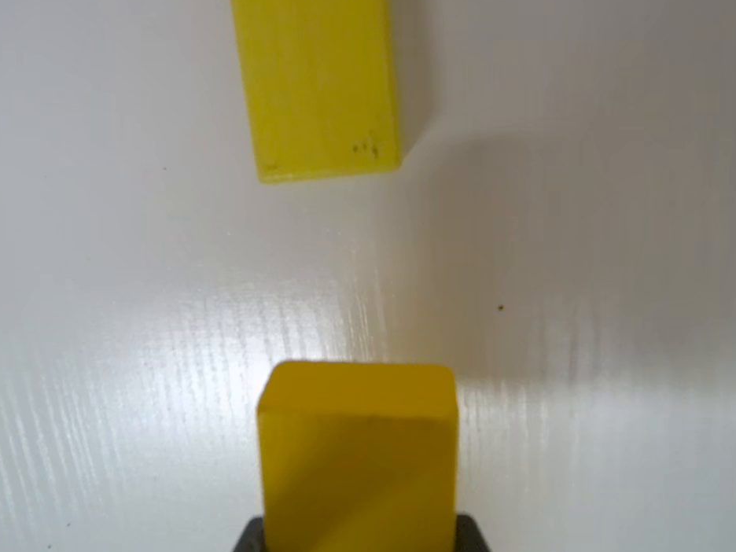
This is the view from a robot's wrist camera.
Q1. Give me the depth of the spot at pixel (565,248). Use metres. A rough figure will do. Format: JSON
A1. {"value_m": 0.12}

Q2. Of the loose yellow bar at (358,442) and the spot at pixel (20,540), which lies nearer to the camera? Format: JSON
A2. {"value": "loose yellow bar at (358,442)"}

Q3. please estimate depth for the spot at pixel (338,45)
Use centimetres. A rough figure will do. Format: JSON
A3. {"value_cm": 9}

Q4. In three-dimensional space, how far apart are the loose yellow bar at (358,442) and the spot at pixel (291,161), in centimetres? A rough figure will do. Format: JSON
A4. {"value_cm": 5}

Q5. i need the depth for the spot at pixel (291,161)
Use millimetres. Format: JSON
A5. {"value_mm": 100}

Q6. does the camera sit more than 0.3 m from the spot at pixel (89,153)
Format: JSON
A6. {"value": false}

